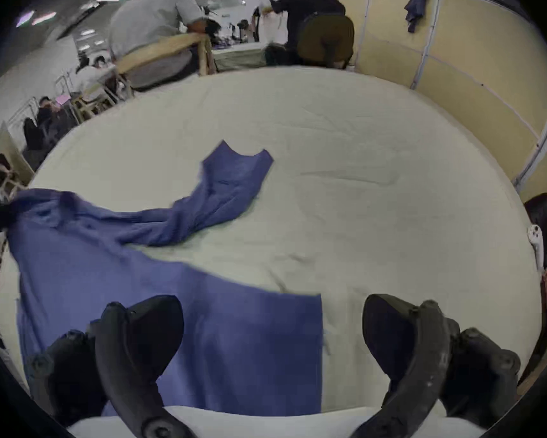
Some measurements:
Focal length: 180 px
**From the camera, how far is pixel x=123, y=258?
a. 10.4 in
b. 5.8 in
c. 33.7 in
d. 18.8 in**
b

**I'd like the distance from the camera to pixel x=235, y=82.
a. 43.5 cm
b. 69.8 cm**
a

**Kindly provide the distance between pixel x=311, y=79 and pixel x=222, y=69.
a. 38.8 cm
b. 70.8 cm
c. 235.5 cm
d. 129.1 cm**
d

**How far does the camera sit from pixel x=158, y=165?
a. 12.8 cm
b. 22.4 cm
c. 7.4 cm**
b

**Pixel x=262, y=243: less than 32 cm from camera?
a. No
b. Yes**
b

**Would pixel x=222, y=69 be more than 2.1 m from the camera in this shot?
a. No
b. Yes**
a

